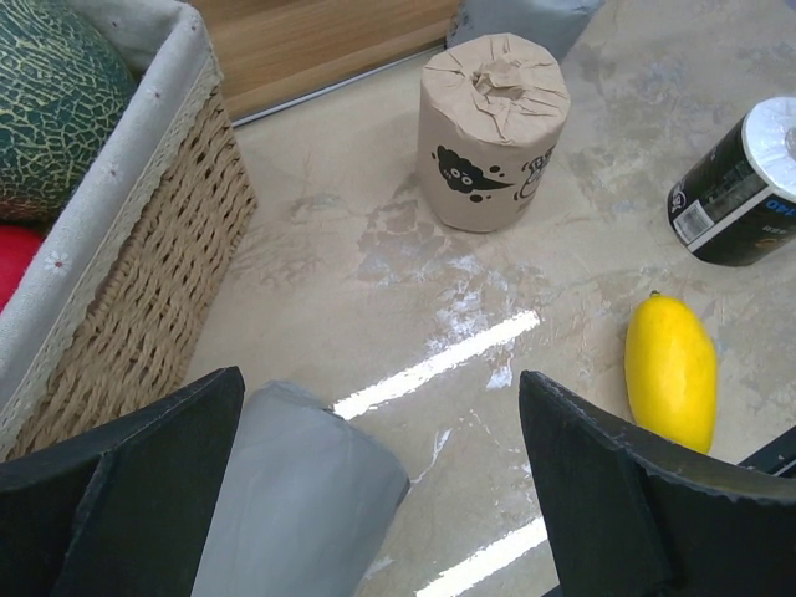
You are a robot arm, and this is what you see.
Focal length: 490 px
How is the tan printed roll positioned relative to the camera? Give its x, y, z in centimeters, where the axes are x right, y down, z forward.
=> (6.1, -14.6, 33.6)
What move, in centimeters along the camera axes (x right, y down, z forward), would bring the gripper's fingertips exactly to the yellow mango?
=> (19.3, 1.2, 18.8)
